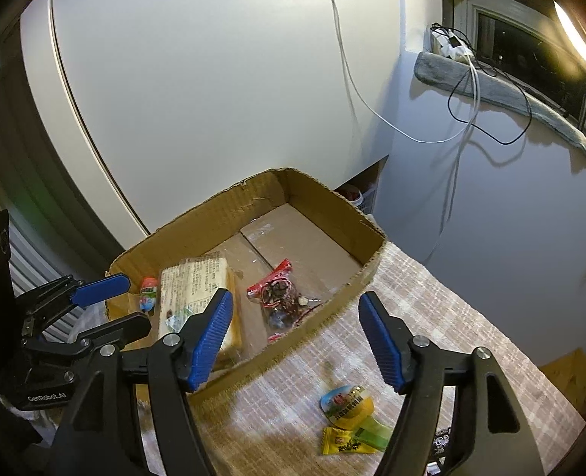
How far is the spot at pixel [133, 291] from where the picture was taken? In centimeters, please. 22.7 centimeters.
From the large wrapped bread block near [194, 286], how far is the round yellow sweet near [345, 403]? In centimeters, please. 16.4 centimeters.
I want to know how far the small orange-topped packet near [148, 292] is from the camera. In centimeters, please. 21.3 centimeters.
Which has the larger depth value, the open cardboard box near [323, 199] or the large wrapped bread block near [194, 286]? The open cardboard box.
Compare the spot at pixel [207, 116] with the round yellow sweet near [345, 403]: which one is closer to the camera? The round yellow sweet near [345, 403].
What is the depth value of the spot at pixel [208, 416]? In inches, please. 6.1 inches.
